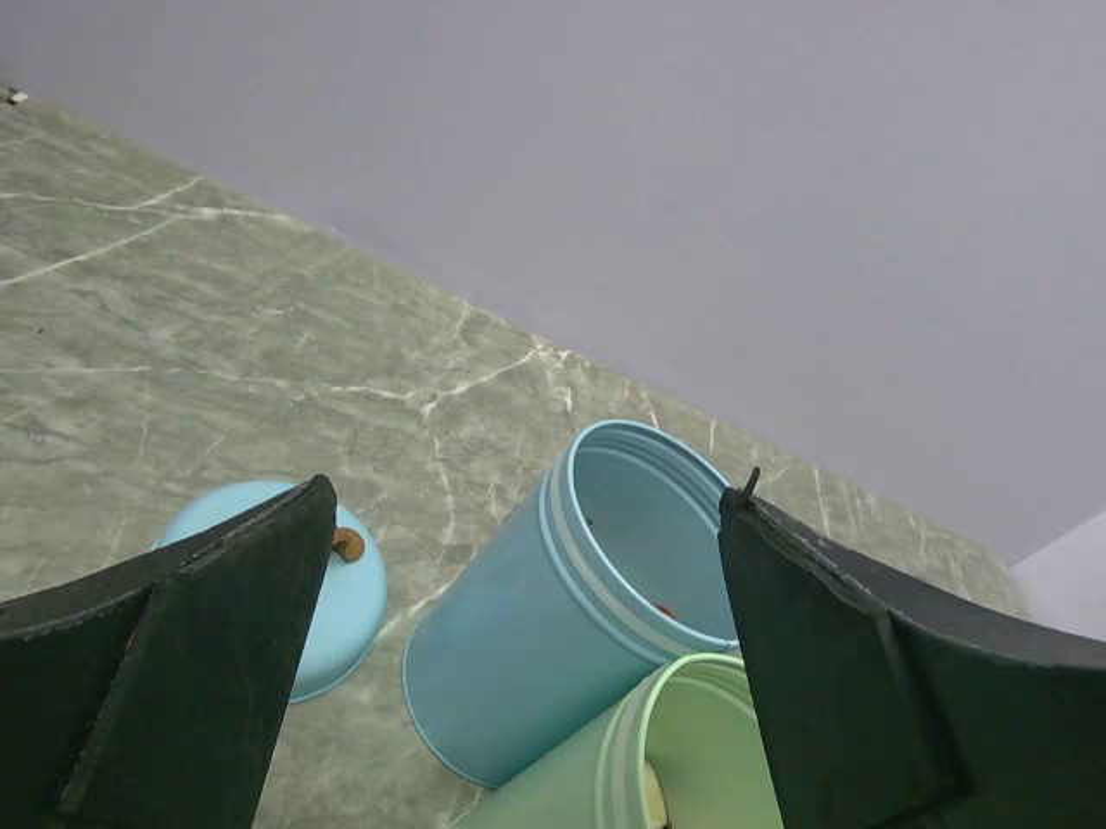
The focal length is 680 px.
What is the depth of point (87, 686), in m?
0.07
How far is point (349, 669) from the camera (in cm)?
31.6
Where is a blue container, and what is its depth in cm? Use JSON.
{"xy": [546, 629], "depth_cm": 25.7}
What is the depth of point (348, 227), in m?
0.55
